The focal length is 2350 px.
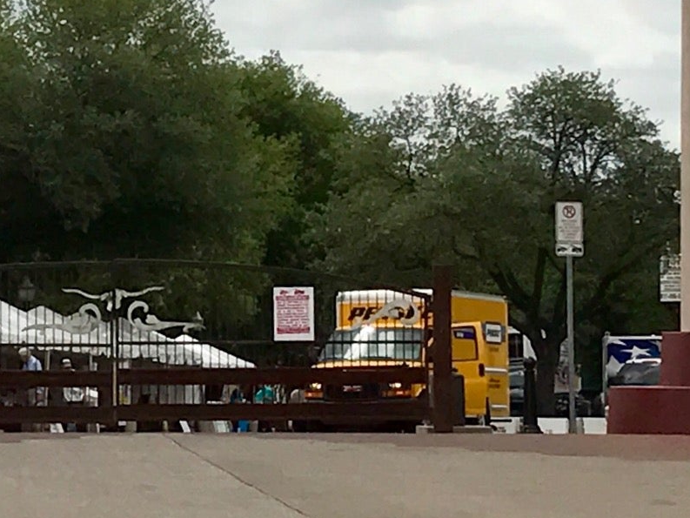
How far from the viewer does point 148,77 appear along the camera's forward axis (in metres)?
44.2

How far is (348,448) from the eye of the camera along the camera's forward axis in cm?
1974

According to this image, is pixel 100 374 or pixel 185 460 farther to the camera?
pixel 100 374

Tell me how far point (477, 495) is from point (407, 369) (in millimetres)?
9606

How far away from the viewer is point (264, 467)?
17.5 m

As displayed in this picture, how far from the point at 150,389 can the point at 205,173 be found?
58.5 ft

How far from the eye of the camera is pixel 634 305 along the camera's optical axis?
6820 cm

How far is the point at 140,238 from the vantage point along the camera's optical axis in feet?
146

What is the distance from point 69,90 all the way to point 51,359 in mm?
15388

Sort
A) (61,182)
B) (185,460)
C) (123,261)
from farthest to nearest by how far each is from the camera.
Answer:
1. (61,182)
2. (123,261)
3. (185,460)

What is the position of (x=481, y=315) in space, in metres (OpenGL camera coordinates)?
(2.72, -1.12, -47.67)

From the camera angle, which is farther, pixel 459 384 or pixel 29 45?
pixel 29 45

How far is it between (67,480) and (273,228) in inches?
1583

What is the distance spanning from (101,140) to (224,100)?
13.0ft

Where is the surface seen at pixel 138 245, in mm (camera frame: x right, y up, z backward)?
(-3874, 254, -44225)

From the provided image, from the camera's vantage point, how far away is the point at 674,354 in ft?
75.5

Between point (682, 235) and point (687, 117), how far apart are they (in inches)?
46.1

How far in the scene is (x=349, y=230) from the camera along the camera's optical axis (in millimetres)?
64716

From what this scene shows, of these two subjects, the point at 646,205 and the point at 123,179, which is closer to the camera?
the point at 123,179

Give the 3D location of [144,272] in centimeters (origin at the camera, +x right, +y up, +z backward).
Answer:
(-384, -26, -4517)

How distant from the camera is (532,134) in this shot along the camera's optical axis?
64.9 meters

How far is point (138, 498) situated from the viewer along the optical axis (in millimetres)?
14796

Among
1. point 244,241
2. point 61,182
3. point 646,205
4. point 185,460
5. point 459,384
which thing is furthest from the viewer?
point 646,205
